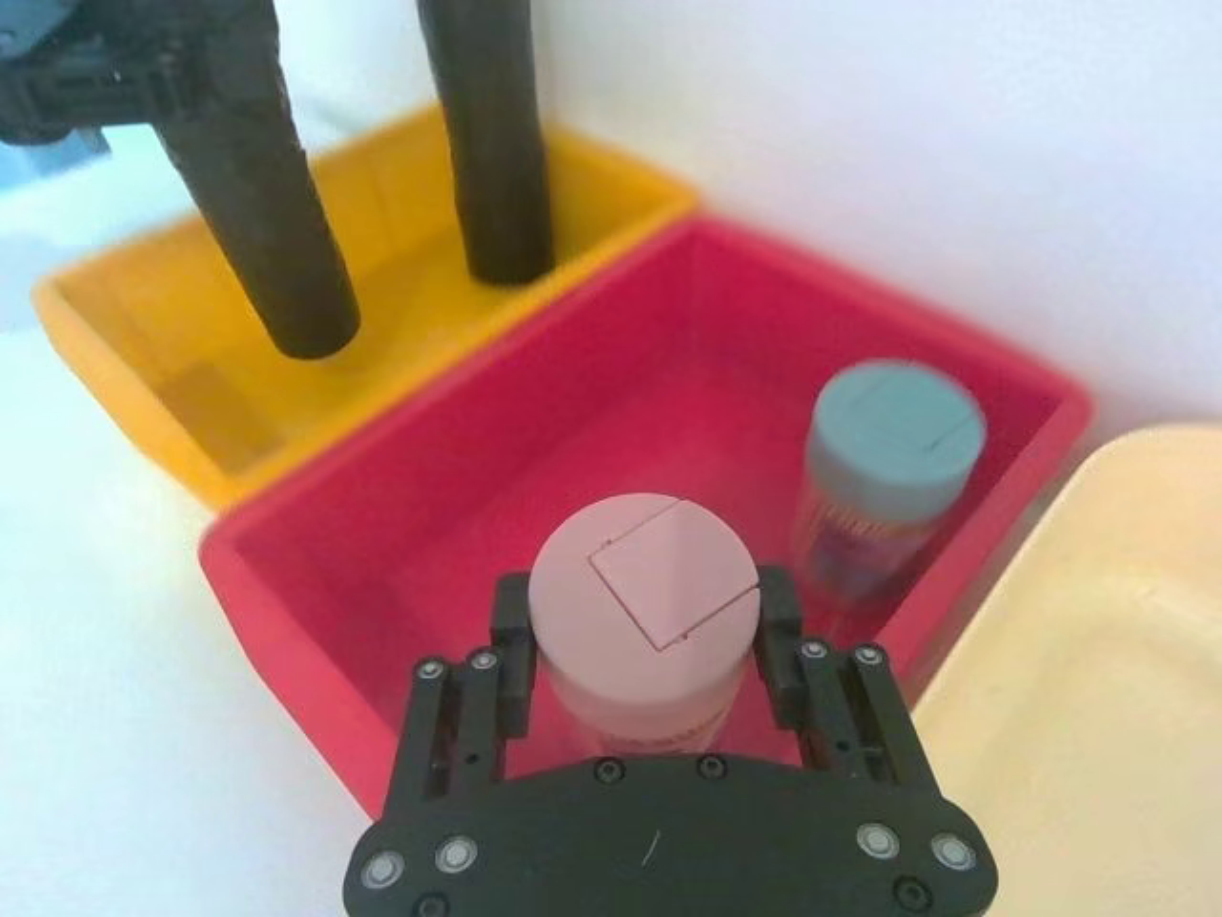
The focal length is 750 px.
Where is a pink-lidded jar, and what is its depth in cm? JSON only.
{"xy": [642, 583], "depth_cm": 16.1}
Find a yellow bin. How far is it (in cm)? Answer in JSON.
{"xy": [149, 319], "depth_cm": 34.1}
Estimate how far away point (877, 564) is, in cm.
23.7
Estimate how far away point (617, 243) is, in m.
0.32
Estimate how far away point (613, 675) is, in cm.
15.1
